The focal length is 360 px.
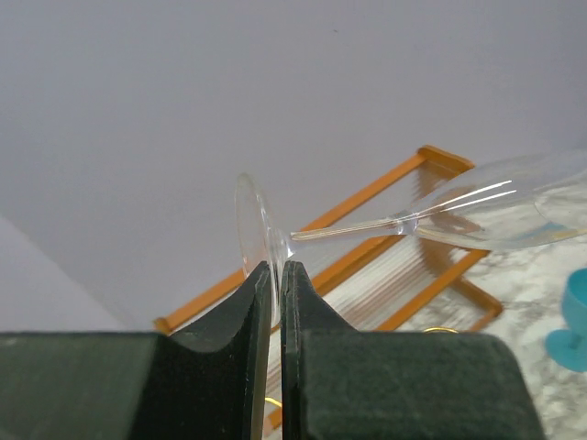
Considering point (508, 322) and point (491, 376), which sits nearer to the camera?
point (491, 376)

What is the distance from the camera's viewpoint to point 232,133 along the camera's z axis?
0.584 meters

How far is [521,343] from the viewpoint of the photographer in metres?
0.621

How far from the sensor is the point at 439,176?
0.583 meters

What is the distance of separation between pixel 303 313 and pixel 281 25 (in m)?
0.526

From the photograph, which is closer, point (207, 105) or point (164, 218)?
point (207, 105)

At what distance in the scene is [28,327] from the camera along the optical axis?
1.622 ft

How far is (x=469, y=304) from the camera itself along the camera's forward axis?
2.282 ft

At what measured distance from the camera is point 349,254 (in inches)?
18.58

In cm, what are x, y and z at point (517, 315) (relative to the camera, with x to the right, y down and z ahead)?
(40.8, 16.8, 65.8)

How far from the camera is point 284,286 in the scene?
112 millimetres

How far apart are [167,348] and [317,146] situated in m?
0.633

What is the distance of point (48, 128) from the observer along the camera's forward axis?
1.610ft

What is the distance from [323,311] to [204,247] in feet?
2.091

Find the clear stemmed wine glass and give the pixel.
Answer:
(495, 215)

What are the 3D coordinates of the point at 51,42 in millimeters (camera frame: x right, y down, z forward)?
(-304, -226, 441)

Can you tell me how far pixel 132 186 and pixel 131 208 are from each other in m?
0.043

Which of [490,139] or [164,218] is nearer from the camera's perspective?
[164,218]
